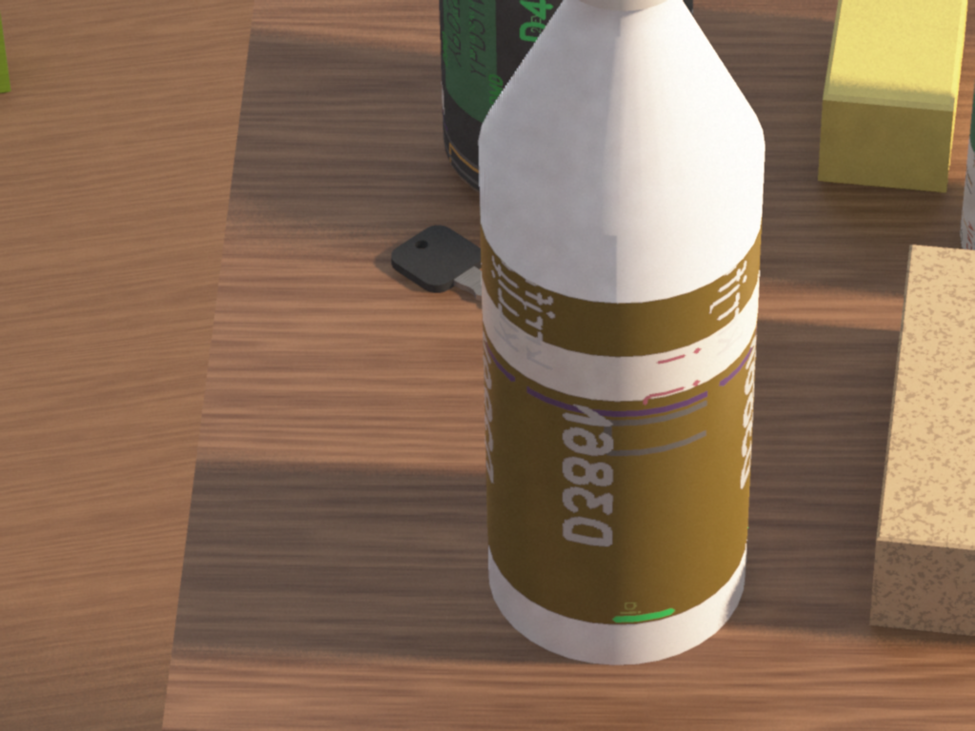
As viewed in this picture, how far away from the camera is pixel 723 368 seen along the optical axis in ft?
2.855

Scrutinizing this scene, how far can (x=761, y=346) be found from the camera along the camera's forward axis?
1.016 metres

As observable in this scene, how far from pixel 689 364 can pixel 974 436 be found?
0.113m

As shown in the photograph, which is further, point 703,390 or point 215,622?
point 215,622

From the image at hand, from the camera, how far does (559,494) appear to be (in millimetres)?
890

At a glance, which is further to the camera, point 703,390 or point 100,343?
point 100,343

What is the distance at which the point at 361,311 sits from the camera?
3.378ft

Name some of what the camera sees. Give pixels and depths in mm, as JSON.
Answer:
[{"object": "block", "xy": [892, 93], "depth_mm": 1047}]

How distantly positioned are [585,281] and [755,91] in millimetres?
277

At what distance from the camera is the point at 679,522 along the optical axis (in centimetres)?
89.5

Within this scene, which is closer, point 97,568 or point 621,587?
point 621,587

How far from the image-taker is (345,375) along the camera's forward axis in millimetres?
1010

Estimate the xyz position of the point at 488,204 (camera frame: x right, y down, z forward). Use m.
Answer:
(0.000, -0.038, 0.850)

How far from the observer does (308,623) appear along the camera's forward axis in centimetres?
93.9

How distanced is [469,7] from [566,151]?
0.653 ft

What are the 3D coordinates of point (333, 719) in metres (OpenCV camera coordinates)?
(-0.039, 0.090, 0.914)

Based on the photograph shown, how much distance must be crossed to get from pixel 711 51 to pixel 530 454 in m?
0.115

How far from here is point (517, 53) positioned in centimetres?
101.7
